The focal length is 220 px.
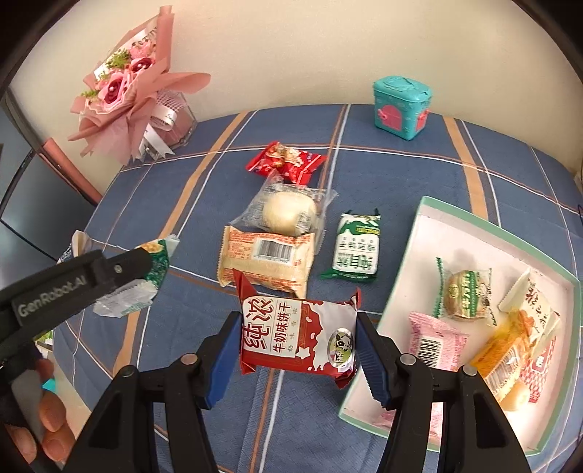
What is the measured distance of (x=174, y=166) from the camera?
387 mm

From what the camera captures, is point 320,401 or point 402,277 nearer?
point 320,401

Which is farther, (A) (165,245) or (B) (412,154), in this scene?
(B) (412,154)

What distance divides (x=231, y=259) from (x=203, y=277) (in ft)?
0.221

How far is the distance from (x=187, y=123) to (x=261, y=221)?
409mm

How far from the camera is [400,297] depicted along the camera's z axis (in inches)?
7.71

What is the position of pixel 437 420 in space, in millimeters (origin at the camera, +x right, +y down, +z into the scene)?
(117, 136, 117)

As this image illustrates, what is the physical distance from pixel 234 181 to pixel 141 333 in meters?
0.261

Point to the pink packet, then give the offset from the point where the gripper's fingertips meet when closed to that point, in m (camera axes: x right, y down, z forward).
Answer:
(435, 346), offset (0.110, 0.035, 0.012)

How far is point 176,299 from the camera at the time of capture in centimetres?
25.1

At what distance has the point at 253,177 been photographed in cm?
30.9

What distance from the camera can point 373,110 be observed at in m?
0.337

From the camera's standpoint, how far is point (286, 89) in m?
0.391

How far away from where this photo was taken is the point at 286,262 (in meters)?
0.200

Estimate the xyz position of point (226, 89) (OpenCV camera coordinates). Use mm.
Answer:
(-164, -395, 403)

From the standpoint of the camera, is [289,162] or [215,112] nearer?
[289,162]

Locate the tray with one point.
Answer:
(492,222)

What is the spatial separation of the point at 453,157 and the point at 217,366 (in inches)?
14.54

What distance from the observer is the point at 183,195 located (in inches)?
13.16
